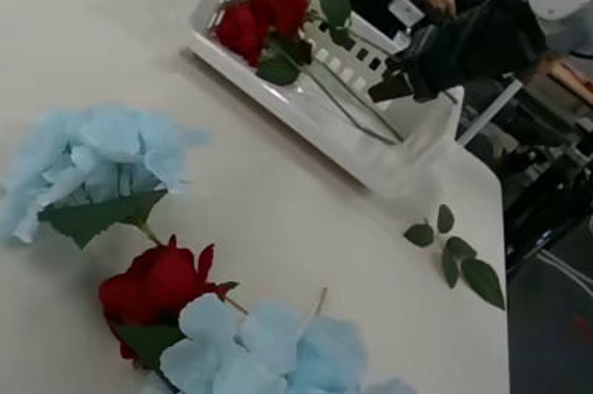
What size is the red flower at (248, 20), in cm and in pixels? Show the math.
Real span ~ 7.9 cm
Endpoints: (234, 50), (259, 0)
Apparent span = sqrt((259 - 234)**2 + (50 - 0)**2) = 56 px
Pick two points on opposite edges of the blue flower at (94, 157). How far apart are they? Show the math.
Real span ~ 12.5 cm
Endpoints: (4, 189), (182, 127)
Apparent span = sqrt((182 - 4)**2 + (189 - 127)**2) = 188 px
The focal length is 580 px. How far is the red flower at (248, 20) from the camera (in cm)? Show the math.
Distance = focal length * real span / apparent span = 580 * 7.9 / 56 = 81.8 cm
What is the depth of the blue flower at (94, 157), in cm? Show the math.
Distance = focal length * real span / apparent span = 580 * 12.5 / 188 = 38.6 cm
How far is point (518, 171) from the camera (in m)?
1.148
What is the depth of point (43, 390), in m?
0.343
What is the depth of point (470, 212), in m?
0.850
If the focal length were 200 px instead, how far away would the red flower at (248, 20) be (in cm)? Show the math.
Distance = focal length * real span / apparent span = 200 * 7.9 / 56 = 28.2 cm
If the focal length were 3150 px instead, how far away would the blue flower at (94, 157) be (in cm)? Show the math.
Distance = focal length * real span / apparent span = 3150 * 12.5 / 188 = 209.4 cm
